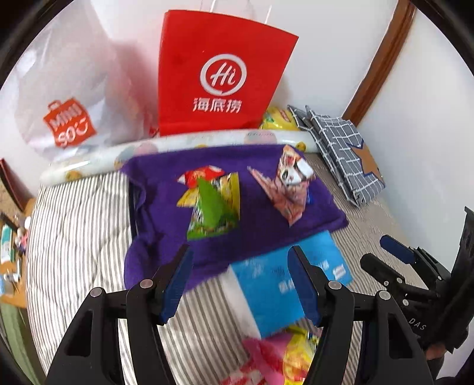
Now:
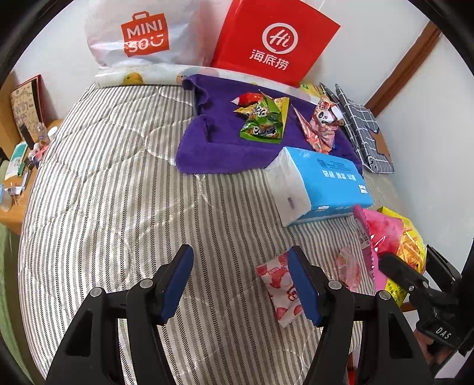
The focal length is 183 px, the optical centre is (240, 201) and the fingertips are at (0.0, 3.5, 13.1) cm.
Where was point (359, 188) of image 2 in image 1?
[333, 275]
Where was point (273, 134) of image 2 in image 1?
[225, 227]
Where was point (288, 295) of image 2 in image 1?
out of view
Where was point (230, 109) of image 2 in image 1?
[174, 199]
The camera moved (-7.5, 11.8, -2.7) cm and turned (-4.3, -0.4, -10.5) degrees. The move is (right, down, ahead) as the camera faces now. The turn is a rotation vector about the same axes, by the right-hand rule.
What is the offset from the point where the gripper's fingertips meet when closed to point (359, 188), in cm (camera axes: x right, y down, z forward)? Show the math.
In image 1: (333, 275)
Lens distortion: too large to triangulate
Depth ≈ 22.8 cm
Right of the camera ≈ 17.6 cm
Down from the camera ≈ -1.9 cm
Offset = (right, down, depth) - fingertips = (17.6, -1.9, 22.8) - (0.0, 3.5, 13.1) = (17.6, -5.4, 9.7) cm
Between the fingers? no
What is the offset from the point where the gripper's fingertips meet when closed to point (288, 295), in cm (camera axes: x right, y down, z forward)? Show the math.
In image 1: out of view, so can't triangulate
Depth ≈ 15.8 cm
Right of the camera ≈ 4.7 cm
Down from the camera ≈ 9.2 cm
Offset = (right, down, depth) - fingertips = (4.7, 9.2, 15.8) - (0.0, 3.5, 13.1) = (4.7, 5.7, 2.7) cm
Between the fingers? no
